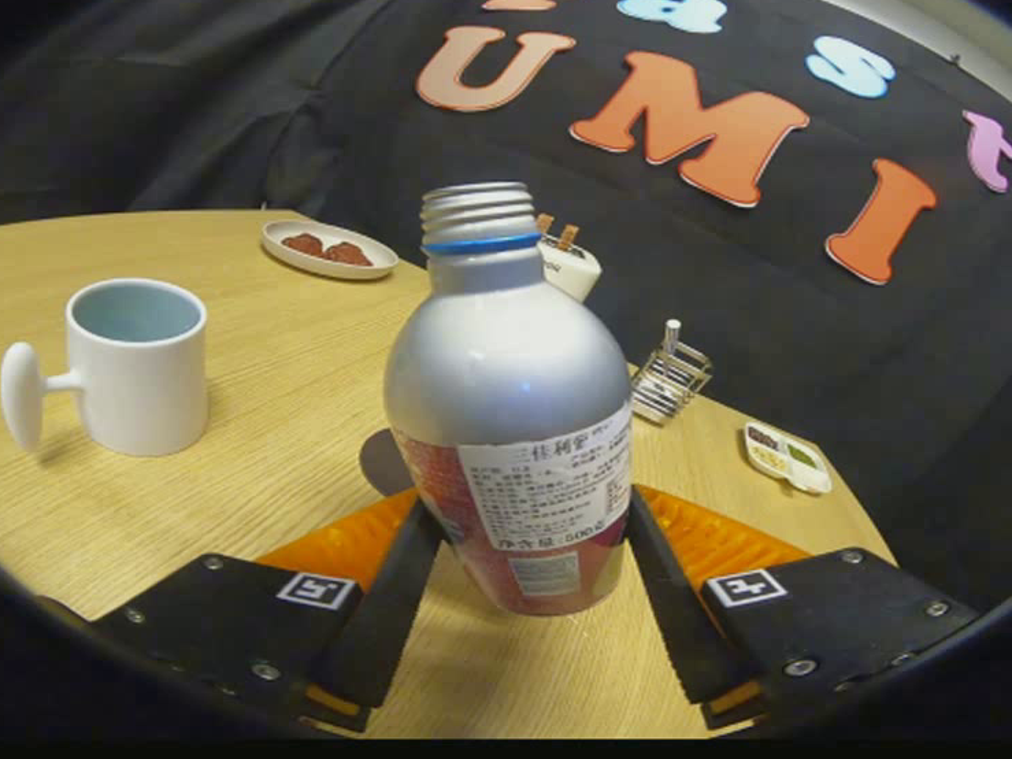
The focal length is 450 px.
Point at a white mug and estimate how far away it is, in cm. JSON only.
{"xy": [163, 400], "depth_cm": 18.8}
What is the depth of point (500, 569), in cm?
11.8
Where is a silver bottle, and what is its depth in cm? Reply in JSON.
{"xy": [504, 363], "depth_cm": 9.5}
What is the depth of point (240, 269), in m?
0.465
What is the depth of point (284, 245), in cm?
55.6
